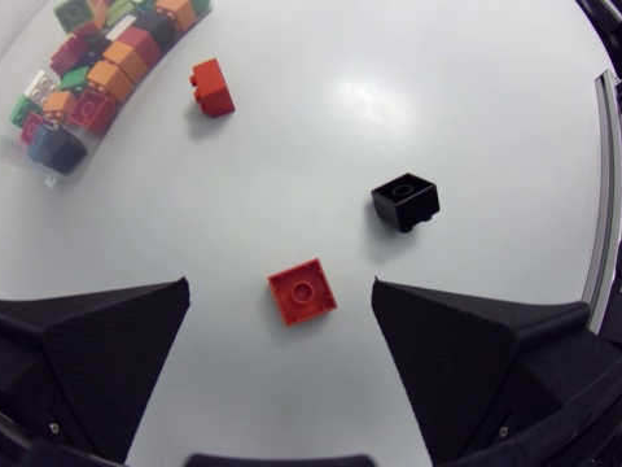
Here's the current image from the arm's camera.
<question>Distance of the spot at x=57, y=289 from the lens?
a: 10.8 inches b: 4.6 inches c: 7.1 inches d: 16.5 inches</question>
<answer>c</answer>
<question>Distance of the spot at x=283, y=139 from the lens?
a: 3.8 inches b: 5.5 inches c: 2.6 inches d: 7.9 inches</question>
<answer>d</answer>
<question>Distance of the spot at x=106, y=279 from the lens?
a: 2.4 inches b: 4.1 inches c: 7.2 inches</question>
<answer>c</answer>
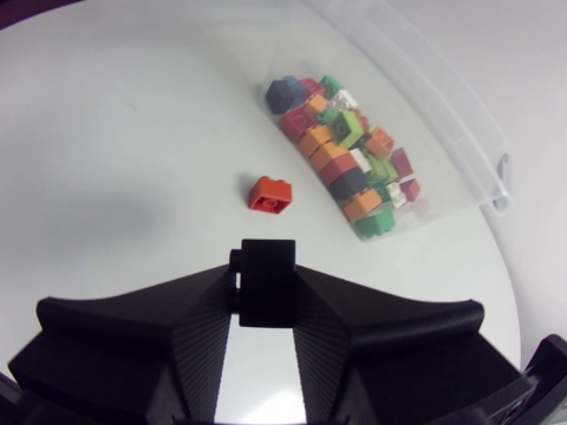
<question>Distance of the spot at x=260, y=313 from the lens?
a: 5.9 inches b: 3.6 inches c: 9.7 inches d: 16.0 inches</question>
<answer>b</answer>
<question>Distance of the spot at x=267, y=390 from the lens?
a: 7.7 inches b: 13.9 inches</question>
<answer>a</answer>
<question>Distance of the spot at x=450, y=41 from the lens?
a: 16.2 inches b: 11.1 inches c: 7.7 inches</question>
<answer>a</answer>
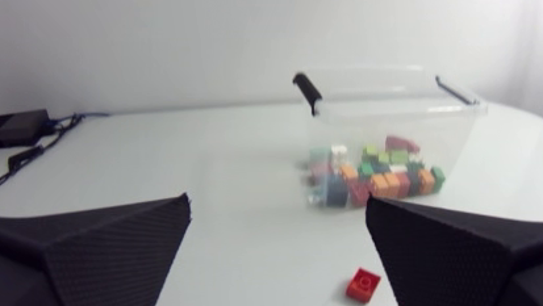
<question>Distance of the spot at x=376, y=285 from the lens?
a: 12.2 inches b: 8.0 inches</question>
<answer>a</answer>
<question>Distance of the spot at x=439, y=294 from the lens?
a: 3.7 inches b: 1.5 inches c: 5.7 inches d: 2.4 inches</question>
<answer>d</answer>
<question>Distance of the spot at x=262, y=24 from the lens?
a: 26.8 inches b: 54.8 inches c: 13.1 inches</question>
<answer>a</answer>
